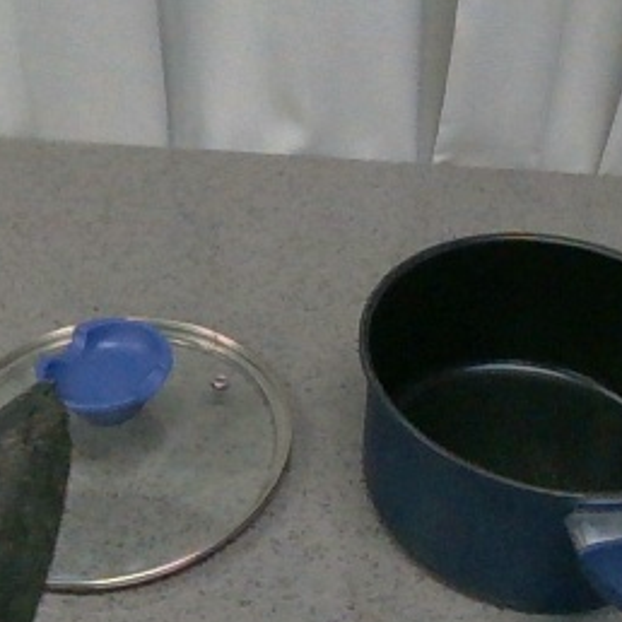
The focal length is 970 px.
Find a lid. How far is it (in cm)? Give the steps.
Location: (172, 480)
Opposite edges: (72, 328), (204, 555)
Apparent size = sqrt((204 - 72)^2 + (555 - 328)^2) = 263 px
Physical size: about 12.5 cm
Distance = focal length * physical size / apparent size = 970 * 12.5 / 263 = 46.1 cm
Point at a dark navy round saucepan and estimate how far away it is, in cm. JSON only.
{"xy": [562, 396], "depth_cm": 50.6}
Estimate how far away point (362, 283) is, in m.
0.59
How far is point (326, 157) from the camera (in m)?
0.72
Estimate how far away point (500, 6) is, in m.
0.63
